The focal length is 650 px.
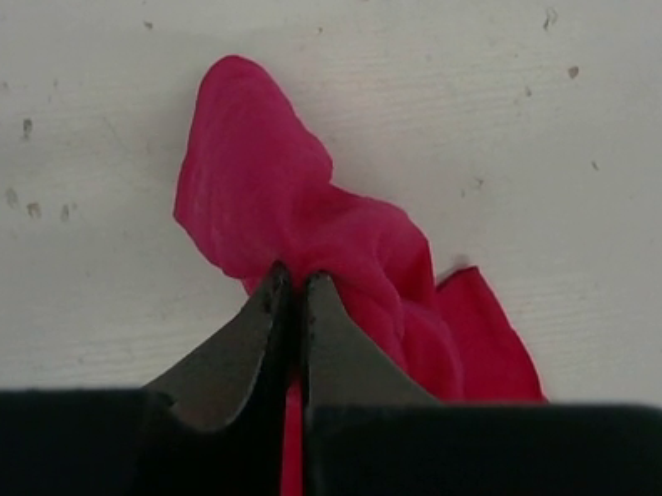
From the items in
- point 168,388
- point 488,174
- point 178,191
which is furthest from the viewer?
point 488,174

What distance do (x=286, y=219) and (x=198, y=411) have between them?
0.115 metres

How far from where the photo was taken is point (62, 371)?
308mm

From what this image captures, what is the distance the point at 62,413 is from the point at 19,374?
1.005ft

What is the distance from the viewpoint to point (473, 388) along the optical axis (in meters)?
0.326

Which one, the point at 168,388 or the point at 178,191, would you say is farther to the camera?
the point at 178,191

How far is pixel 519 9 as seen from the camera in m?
0.297

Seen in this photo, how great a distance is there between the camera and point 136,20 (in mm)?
281

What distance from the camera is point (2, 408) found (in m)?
0.034

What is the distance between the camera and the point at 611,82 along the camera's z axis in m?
0.308

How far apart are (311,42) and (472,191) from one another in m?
0.103

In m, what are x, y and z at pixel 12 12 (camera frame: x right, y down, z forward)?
(-0.139, -0.103, 0.275)

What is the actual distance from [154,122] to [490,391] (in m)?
0.206

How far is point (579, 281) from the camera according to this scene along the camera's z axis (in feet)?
1.071

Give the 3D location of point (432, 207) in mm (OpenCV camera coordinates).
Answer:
(48, -19, 311)

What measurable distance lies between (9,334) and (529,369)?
24.9 cm

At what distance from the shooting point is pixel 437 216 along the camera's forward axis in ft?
1.025

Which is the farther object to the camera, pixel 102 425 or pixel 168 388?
pixel 168 388

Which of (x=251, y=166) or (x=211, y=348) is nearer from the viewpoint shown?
(x=211, y=348)

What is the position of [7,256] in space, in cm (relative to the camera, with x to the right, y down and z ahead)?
(-14.7, 0.4, 29.5)

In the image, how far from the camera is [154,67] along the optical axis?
28.6 centimetres

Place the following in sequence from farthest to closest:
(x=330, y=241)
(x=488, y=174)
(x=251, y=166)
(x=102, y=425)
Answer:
(x=488, y=174) > (x=251, y=166) > (x=330, y=241) > (x=102, y=425)

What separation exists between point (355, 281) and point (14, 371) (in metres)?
0.220
